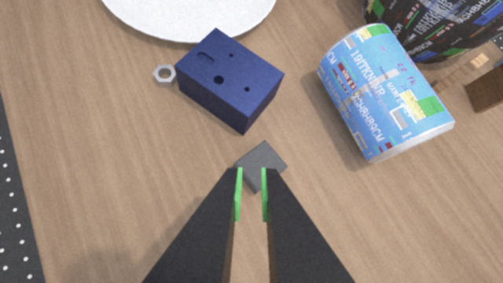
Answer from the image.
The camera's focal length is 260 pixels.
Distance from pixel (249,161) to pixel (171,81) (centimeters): 11.0 centimetres
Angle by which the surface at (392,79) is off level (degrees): 20 deg
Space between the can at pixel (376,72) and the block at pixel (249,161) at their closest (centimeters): 6.9 centimetres
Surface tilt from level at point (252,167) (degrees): 0 deg
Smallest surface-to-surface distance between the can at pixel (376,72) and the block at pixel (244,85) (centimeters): 4.1 centimetres
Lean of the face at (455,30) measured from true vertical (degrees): 6 deg
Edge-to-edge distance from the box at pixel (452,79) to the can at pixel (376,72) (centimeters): 6.4 centimetres
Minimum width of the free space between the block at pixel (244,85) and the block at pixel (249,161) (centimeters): 1.8 centimetres
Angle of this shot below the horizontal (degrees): 67 deg
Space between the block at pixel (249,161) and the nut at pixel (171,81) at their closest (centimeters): 10.1 centimetres
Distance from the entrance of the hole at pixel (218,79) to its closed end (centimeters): 1.1 centimetres
